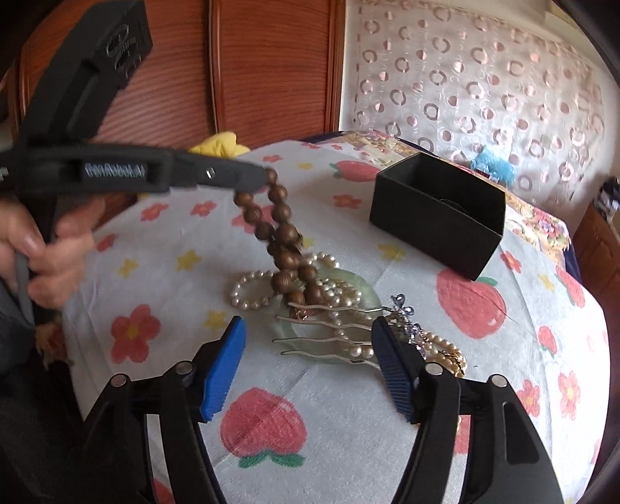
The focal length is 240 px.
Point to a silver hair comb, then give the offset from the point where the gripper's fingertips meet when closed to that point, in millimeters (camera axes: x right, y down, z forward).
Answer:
[330, 339], offset (13, 14, 21)

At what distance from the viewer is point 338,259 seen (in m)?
0.21

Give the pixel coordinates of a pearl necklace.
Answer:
(442, 345)

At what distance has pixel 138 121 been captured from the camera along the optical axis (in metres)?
0.53

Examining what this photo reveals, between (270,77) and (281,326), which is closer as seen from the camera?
(281,326)

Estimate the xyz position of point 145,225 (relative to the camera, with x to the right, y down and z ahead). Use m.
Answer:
(-0.204, -0.045, 0.246)

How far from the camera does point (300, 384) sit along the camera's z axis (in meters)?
0.13

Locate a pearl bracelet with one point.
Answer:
(252,291)

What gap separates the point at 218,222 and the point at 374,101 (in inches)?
86.20

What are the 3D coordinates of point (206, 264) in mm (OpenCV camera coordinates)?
(-92, 3, 201)

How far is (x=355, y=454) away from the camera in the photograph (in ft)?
0.33

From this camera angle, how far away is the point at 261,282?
18.7 cm

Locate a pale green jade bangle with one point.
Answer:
(368, 299)

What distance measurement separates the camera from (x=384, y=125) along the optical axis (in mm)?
1857

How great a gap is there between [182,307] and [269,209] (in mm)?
145

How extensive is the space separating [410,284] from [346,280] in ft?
0.18

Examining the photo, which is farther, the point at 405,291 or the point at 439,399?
the point at 405,291

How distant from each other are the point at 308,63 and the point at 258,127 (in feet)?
1.47

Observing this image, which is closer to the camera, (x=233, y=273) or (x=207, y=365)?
(x=207, y=365)

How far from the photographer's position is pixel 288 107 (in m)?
0.97

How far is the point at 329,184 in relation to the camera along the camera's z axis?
30.6cm
